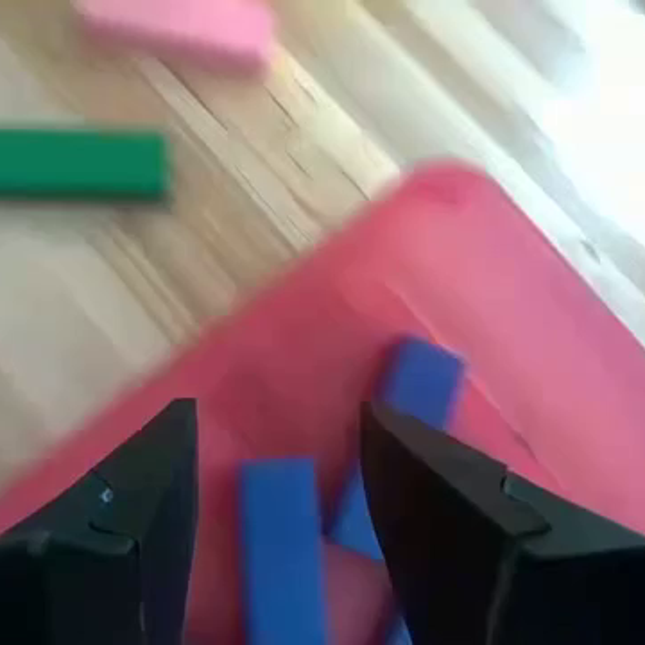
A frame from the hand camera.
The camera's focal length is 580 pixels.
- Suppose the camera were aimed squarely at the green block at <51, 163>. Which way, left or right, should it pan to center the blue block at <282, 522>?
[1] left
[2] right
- 2
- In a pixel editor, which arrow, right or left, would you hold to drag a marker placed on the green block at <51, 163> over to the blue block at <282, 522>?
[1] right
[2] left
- 1
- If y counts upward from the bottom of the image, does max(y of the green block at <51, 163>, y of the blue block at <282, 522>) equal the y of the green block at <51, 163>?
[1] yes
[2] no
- 1
